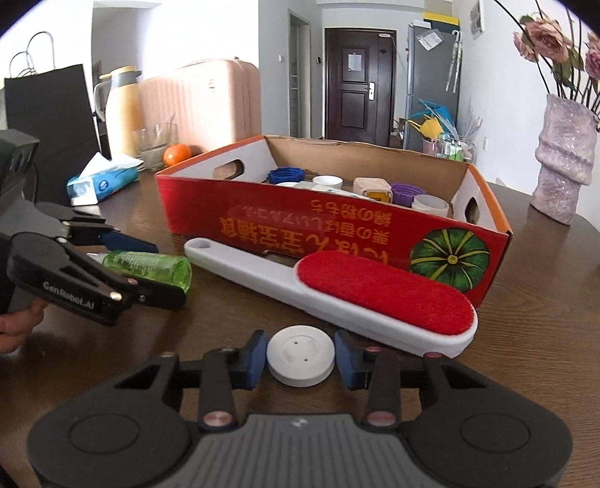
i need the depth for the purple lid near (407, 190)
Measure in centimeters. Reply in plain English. The depth of the purple lid near (407, 190) is 33.6 centimeters.
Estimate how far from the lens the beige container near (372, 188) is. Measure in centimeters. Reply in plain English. The beige container near (372, 188) has a depth from the camera of 30.6 centimeters.
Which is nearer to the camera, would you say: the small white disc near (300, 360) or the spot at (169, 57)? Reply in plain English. Between the small white disc near (300, 360) and the spot at (169, 57), the one that comes first in depth is the small white disc near (300, 360).
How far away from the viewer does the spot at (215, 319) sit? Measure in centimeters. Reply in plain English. The range from the camera to the spot at (215, 319) is 18.9 centimeters.
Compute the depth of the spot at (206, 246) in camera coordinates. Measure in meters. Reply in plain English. Along the camera's viewing axis, the spot at (206, 246) is 0.234 meters out.
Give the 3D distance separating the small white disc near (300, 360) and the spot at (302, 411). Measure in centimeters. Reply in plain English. Measured in 3D, the distance from the small white disc near (300, 360) to the spot at (302, 411) is 2.8 centimeters.
